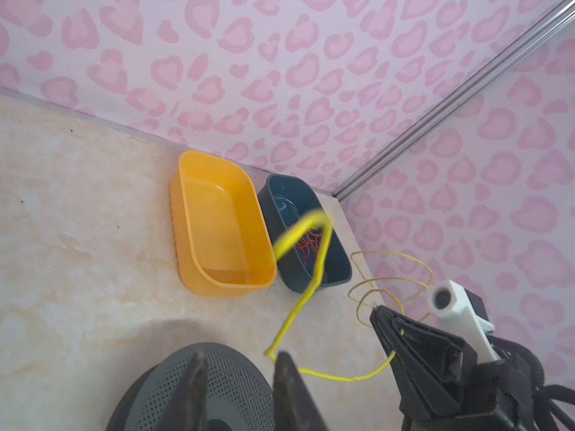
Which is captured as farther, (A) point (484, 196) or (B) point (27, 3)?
(A) point (484, 196)

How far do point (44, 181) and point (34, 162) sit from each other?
3.3cm

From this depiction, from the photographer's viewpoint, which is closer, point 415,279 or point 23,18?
point 23,18

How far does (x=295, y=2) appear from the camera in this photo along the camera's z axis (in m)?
0.510

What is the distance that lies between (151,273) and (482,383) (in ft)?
1.267

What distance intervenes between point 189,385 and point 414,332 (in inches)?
10.65

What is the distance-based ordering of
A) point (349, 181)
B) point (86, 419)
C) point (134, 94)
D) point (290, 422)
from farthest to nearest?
point (349, 181)
point (134, 94)
point (86, 419)
point (290, 422)

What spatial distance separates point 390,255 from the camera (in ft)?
3.052

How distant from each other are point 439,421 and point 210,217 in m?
0.426

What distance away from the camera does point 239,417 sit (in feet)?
1.200

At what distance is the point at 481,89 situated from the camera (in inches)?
32.00

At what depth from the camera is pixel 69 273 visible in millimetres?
363

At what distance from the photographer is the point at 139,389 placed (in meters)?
0.310

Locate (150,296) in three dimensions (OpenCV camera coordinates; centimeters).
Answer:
(-19.4, 10.6, 42.7)

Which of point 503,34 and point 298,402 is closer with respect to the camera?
point 298,402

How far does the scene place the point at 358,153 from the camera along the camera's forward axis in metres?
0.914

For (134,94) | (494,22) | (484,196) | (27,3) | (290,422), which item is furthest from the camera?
(484,196)

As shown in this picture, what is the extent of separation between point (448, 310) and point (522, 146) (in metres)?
0.580

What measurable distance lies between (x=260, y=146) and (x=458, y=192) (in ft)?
1.610

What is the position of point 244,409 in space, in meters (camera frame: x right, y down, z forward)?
(-0.053, 0.206, 0.374)

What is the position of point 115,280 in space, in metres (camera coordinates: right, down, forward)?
(-0.233, 0.082, 0.401)

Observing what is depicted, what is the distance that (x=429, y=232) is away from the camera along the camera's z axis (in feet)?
2.856

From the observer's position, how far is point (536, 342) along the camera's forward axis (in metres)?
0.723
